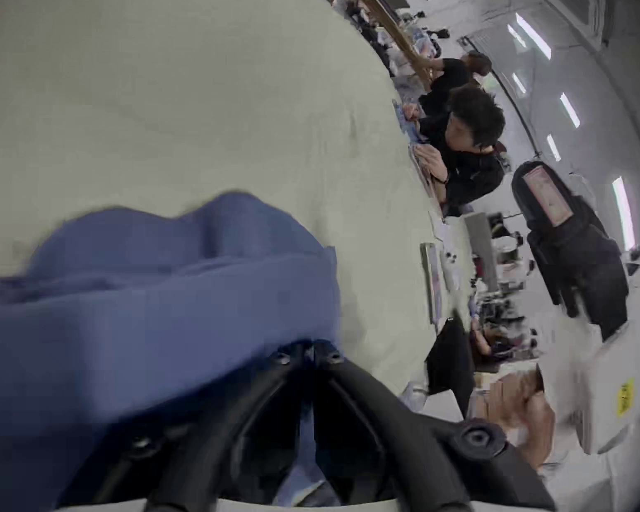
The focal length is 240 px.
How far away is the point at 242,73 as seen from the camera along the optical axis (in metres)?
0.15

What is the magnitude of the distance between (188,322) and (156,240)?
38mm

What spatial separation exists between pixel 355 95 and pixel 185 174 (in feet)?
1.15

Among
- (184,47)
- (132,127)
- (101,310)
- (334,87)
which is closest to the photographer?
(101,310)

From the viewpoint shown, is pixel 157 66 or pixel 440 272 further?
pixel 440 272

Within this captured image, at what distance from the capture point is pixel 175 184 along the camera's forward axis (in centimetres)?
10.2

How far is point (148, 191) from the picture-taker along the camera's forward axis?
90 mm

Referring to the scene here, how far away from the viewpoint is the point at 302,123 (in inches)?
7.78

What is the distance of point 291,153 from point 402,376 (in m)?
0.30

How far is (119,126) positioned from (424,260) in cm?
45.7

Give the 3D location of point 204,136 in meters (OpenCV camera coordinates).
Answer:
(-0.069, -0.071, 0.118)

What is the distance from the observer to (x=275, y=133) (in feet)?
0.55

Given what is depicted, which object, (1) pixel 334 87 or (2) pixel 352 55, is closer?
(1) pixel 334 87

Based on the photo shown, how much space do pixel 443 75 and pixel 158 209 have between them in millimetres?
1702

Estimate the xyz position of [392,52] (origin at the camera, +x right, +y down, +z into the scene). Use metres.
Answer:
(1.308, -3.410, 2.899)

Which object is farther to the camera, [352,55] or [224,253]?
[352,55]

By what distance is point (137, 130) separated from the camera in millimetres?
85

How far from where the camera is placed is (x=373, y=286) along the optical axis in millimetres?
247

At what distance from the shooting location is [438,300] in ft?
1.49

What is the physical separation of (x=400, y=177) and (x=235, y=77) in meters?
0.34

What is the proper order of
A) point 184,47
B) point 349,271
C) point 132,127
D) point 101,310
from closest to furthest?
point 101,310, point 132,127, point 184,47, point 349,271

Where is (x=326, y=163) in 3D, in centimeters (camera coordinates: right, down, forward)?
(0.7, -8.8, 21.4)

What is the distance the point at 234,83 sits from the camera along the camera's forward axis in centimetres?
14.1
